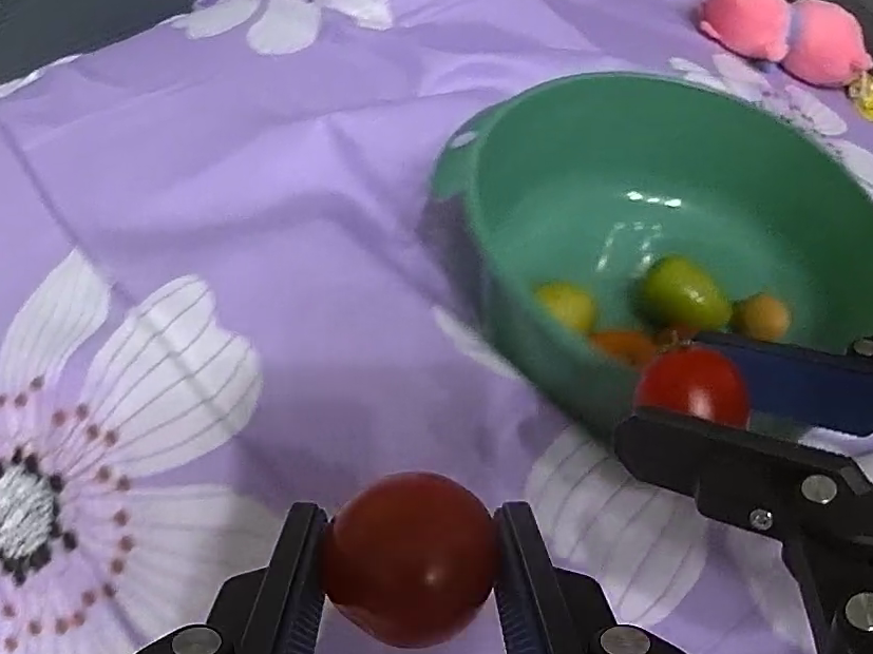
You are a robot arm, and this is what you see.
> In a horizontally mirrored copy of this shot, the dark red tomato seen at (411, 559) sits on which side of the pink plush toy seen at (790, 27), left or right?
right
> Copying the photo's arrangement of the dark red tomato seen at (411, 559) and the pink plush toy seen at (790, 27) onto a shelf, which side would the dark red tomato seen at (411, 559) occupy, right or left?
left
